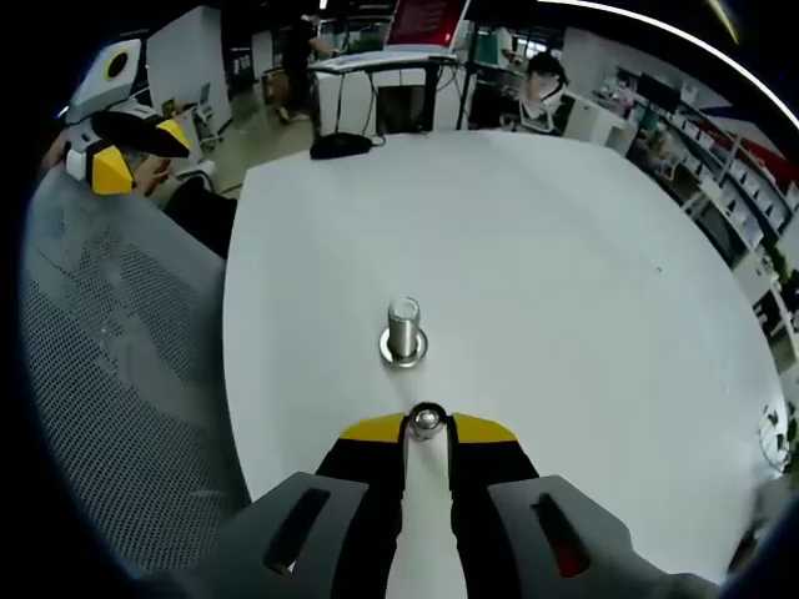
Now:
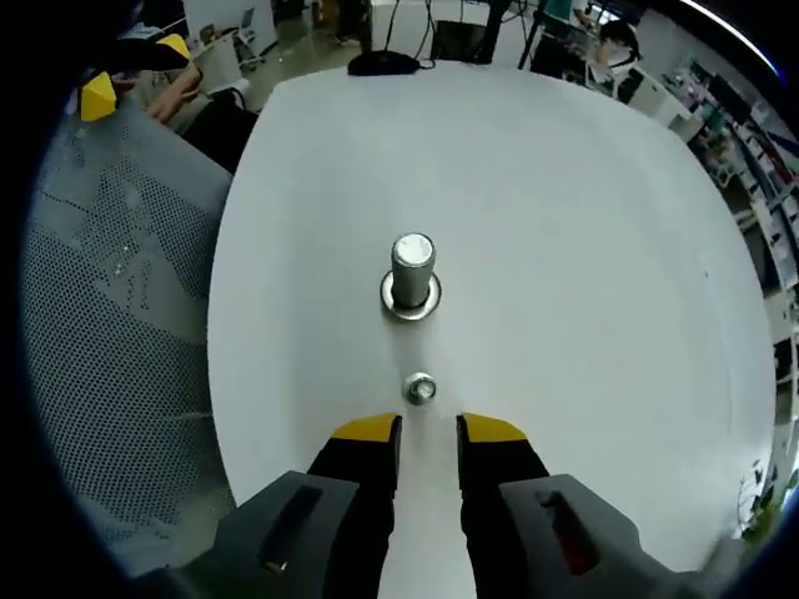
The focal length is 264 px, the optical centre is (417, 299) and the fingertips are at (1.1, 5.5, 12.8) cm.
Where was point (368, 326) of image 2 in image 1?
[370, 375]
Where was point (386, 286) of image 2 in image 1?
[382, 341]
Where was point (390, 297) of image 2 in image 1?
[386, 350]
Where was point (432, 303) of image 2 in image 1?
[421, 353]
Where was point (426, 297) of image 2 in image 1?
[416, 348]
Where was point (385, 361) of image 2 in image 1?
[389, 403]
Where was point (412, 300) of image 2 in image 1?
[405, 350]
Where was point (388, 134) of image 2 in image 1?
[359, 213]
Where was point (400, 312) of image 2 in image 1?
[396, 361]
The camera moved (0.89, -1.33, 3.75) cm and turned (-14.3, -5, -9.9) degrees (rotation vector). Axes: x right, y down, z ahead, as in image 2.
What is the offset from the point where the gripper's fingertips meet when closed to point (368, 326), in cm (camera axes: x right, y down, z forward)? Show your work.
In image 1: (370, 375)
Lens distortion: too large to triangulate
Depth by eye ≈ 17.1 cm
Right of the camera = (x − centre x) × depth / focal length = (368 − 417) × 17.1 / 264 = -3.2 cm
Down from the camera = (y − centre y) × depth / focal length = (326 − 299) × 17.1 / 264 = 1.7 cm
From the fingertips = (right, down, depth) − fingertips = (-3.2, 1.7, 17.1) − (1.1, 5.5, 12.8) = (-4.3, -3.8, 4.3) cm
Between the fingers? no
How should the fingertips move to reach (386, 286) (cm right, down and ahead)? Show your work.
In image 1: (382, 341)
Lens distortion: small
Without the rotation = (382, 341) rotated by (14.3, 5, 9.9) degrees = (404, 270)
Disparity in x = 404 − 386 = 18 px
Pixels from centre = 404 − 417 = -13 px
Depth = (focal length × move right − pixels from centre × move ahead) / disparity = (264 × 0.89 − (-13) × 3.75) / 18 = (234.96 − (-48.75)) / 18 = 283.71 / 18 = 15.8 cm
Right of the camera = (x − centre x) × depth / focal length = (386 − 417) × 15.8 / 264 = -1.9 cm
Down from the camera = (y − centre y) × depth / focal length = (286 − 299) × 15.8 / 264 = -0.8 cm
From the fingertips = (right, down, depth) − fingertips = (-1.9, -0.8, 15.8) − (1.1, 5.5, 12.8) = (-3.0, -6.3, 3.0) cm
Between the fingers? no
